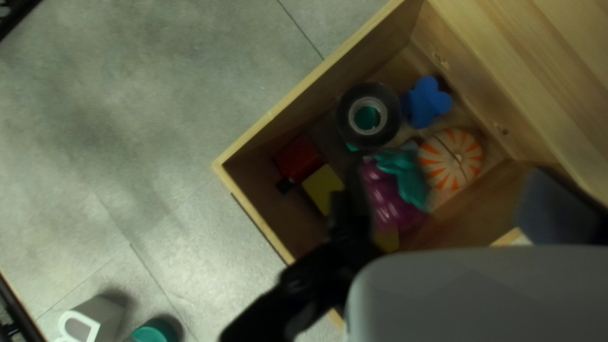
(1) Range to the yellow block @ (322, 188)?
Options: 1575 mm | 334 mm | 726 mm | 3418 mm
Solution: 334 mm
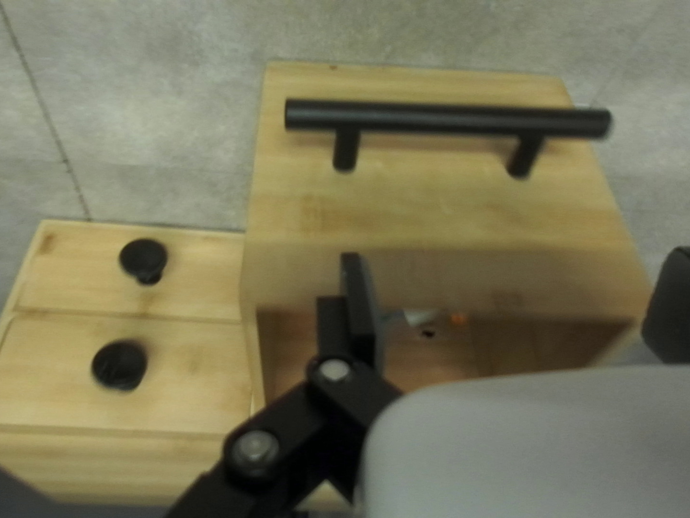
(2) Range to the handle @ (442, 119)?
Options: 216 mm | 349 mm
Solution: 216 mm
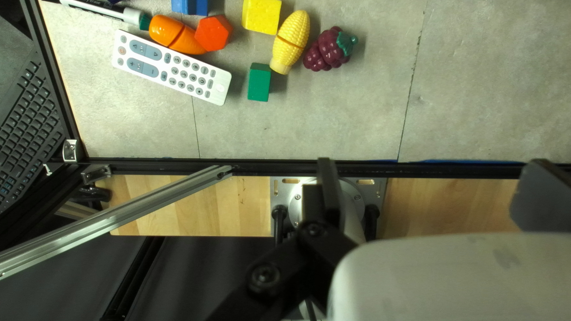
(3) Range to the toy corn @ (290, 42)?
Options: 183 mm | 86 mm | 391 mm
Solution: 391 mm
